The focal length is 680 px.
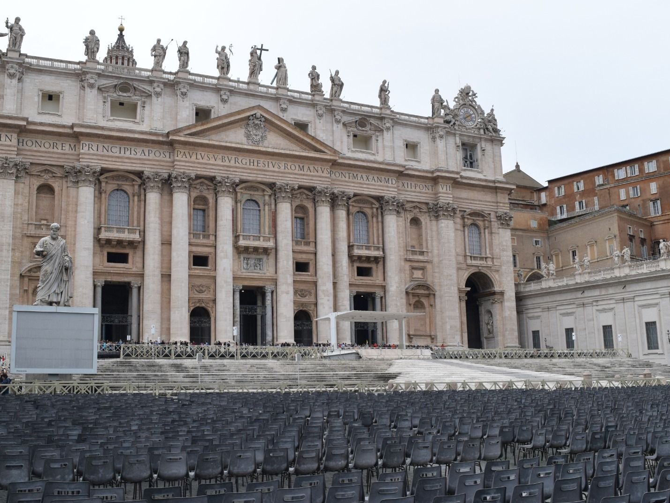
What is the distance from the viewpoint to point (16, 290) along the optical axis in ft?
140

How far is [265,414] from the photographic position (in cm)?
1612

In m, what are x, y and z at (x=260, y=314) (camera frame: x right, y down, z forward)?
(-5.59, 4.75, 50.59)

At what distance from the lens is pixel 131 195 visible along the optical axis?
1863 inches

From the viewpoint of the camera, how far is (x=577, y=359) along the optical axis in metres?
46.9

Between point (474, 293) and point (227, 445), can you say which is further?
point (474, 293)

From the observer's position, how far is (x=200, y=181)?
48675 millimetres

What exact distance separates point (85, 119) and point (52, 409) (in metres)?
33.9

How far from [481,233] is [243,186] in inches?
874

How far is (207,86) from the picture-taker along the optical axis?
5060 cm

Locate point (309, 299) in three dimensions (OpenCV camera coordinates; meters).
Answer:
(-1.94, 3.62, 51.35)

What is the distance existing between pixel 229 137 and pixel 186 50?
7.25 m

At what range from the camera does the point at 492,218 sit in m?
60.4

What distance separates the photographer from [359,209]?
55.0 m

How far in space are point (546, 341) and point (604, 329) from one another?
6235mm

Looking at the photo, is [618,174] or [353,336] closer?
[353,336]

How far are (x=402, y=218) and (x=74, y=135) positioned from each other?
26197mm

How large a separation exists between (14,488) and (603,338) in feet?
172

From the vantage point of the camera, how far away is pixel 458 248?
190ft

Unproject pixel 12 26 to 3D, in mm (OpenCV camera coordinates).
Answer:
(-21920, -15302, 45196)

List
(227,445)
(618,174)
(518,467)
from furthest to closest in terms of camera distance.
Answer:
(618,174)
(227,445)
(518,467)

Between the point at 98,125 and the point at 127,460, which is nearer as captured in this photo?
the point at 127,460

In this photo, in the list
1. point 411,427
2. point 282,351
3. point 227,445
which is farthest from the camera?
point 282,351
